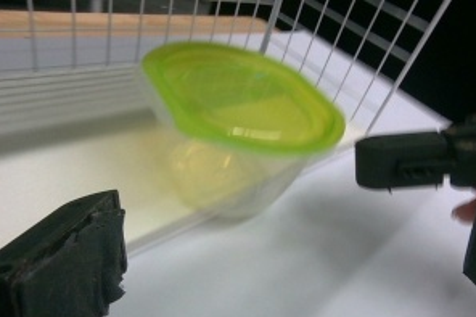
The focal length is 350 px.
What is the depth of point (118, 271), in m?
0.08
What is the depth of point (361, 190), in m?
0.29
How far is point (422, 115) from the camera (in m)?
0.46
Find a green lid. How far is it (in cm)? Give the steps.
Position in the image: (242, 102)
Edge pixels: (146, 75), (343, 124)
Apparent size = sqrt((343 - 146)^2 + (124 - 75)^2) = 203 px
Actual size ≈ 10.5 cm
Depth = focal length * actual size / apparent size = 350 * 10.5 / 203 = 18.1 cm
